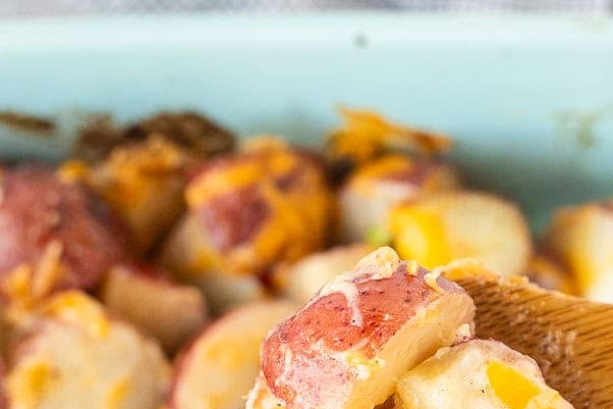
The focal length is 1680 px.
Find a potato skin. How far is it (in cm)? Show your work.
Position in the image: (361, 338)
Edge pixels: (276, 397), (449, 282)
Size in the image = sqrt((449 - 276)**2 + (397 - 282)**2) = 208 px
Actual size ~ 3.3 cm
Distance from the camera = focal length * actual size / size in the image = 1680 * 3.3 / 208 = 26.7 cm
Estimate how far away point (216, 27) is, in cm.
39.3
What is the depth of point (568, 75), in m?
0.400
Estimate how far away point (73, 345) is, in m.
0.384
